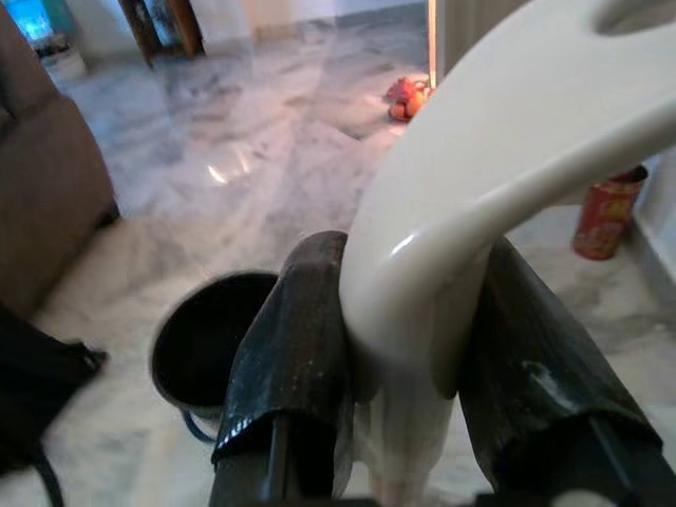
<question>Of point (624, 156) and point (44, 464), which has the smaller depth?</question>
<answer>point (624, 156)</answer>
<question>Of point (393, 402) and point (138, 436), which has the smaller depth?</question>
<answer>point (393, 402)</answer>
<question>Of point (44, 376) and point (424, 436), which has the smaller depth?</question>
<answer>point (424, 436)</answer>
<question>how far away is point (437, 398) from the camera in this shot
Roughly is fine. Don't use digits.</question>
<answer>seven centimetres</answer>
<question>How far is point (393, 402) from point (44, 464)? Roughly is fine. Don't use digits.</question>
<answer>one hundred ten centimetres</answer>
